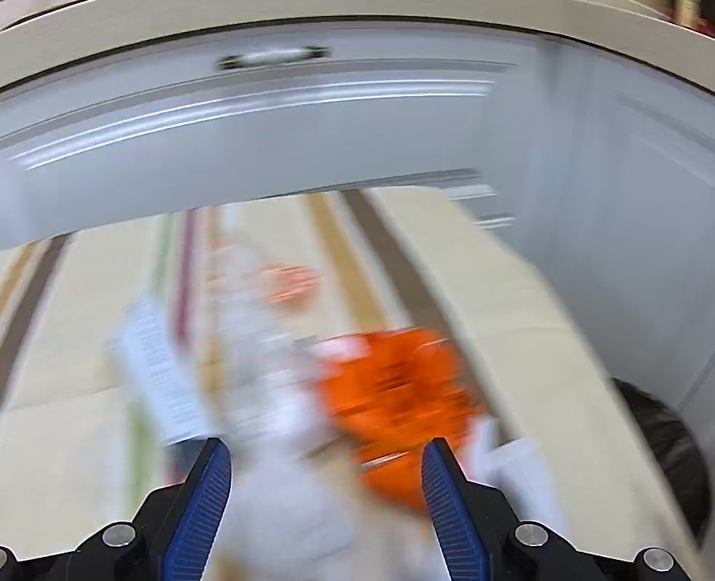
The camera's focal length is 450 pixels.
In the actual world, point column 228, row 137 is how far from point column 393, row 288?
11.9 in
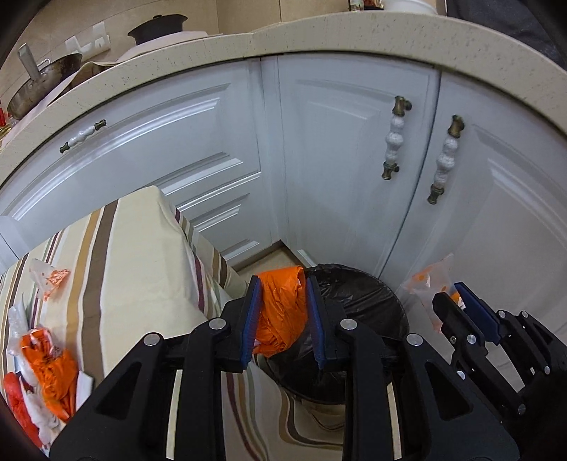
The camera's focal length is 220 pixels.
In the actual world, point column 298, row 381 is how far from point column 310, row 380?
1.4 in
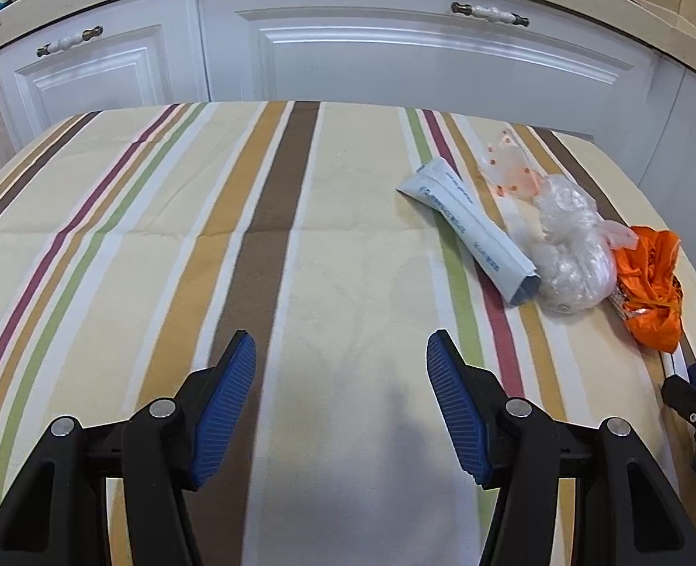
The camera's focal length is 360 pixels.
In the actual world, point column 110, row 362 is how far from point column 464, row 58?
21.0 in
